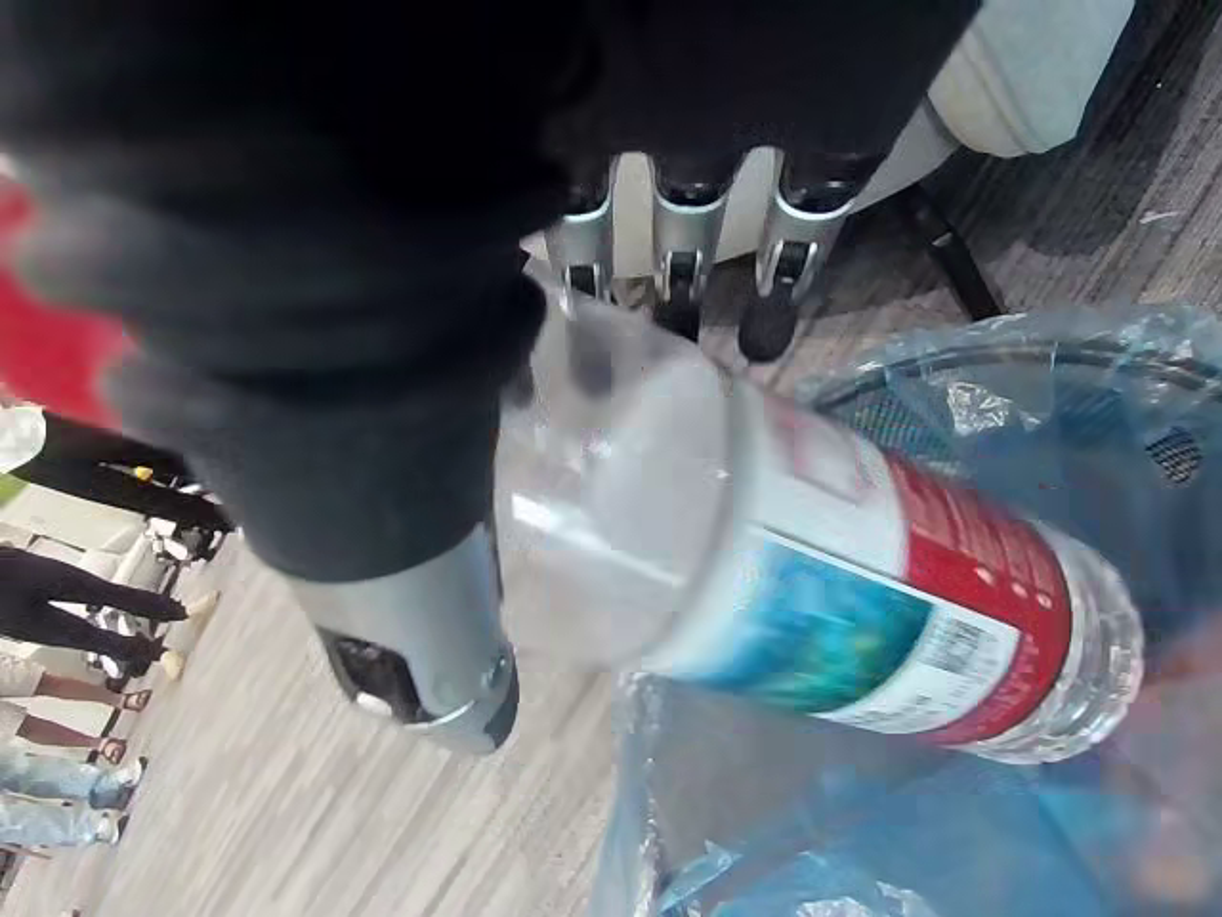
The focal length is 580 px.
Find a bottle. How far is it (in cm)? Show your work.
Position in the image: (1016, 650)
Edge pixels: (737, 693), (855, 434)
Apparent span = √((855 - 737)² + (693 - 434)²) = 285 px
True span ≈ 5.0 cm
Depth = focal length · true span / apparent span = 580 · 5.0 / 285 = 10.2 cm
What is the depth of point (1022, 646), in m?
0.105
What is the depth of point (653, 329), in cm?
9.3
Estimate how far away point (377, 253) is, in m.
0.044
